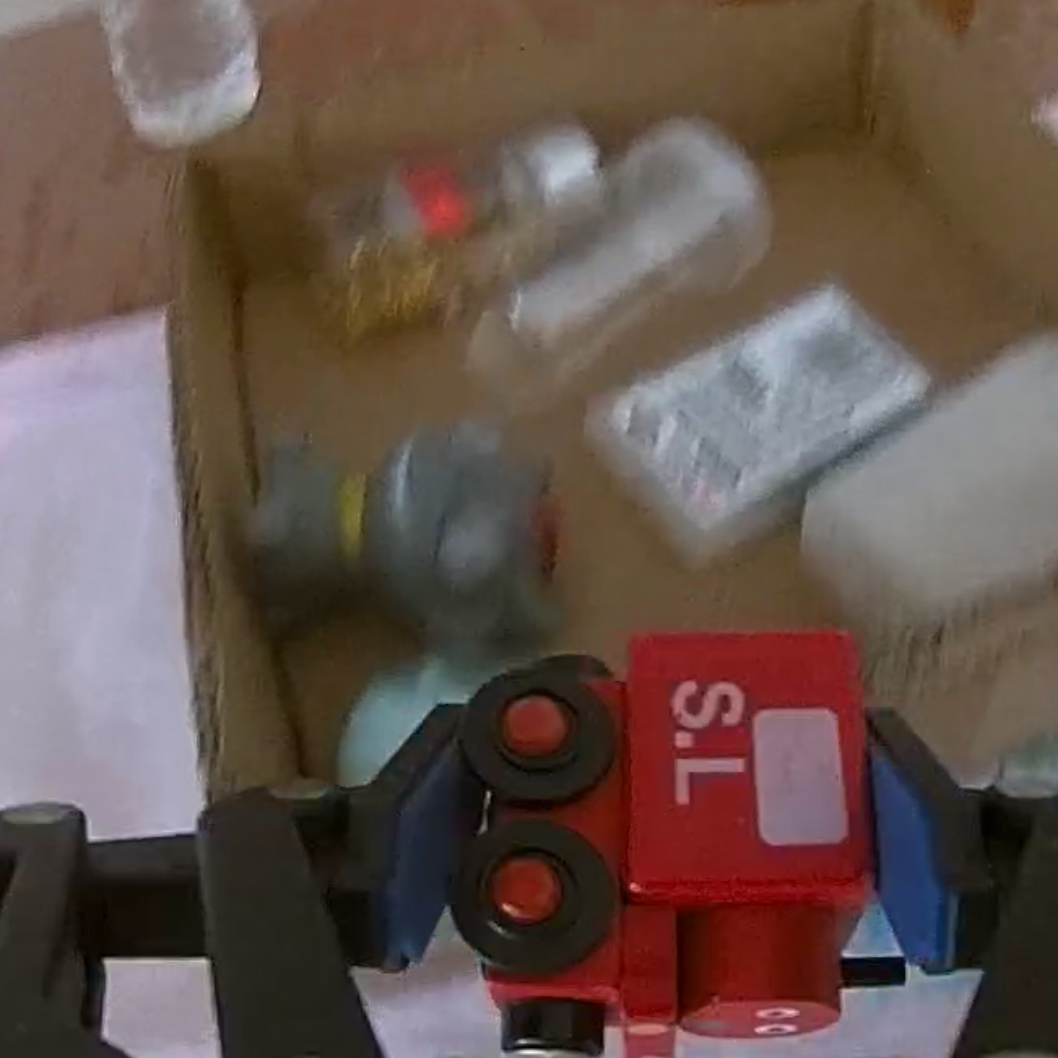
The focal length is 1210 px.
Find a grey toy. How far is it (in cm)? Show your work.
Location: (442, 532)
Endpoints: (250, 542), (556, 537)
Apparent size = √((556 − 250)² + (542 − 537)²) = 306 px
Real size ≈ 7.1 cm
Distance = focal length × real size / apparent size = 1210 × 7.1 / 306 = 28.1 cm
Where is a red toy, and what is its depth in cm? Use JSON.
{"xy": [668, 862], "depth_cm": 12.7}
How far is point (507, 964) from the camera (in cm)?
12.1
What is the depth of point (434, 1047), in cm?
23.8
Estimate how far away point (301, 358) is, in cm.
36.4
